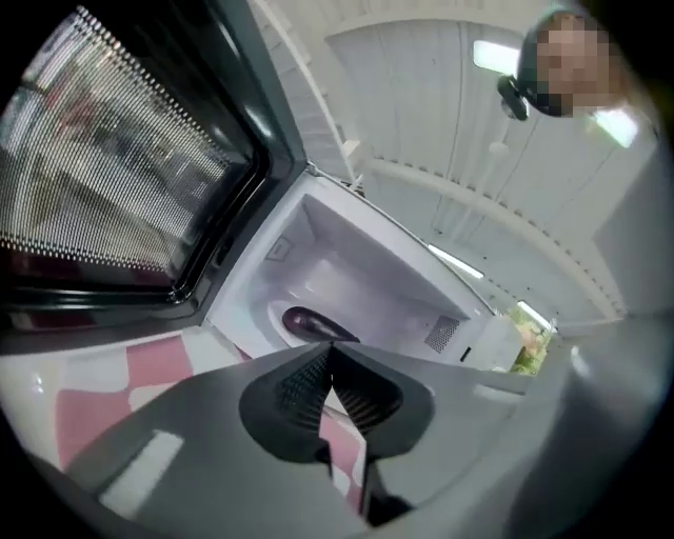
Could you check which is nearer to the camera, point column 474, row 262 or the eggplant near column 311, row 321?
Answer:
the eggplant near column 311, row 321
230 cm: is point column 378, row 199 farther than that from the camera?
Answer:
yep
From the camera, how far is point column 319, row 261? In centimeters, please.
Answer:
43.9 cm
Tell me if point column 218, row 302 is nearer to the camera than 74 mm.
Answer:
nope
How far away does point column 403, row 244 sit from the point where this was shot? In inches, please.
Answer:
6.9 in
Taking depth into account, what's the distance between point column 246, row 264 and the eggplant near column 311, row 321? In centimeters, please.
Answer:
10.9 cm
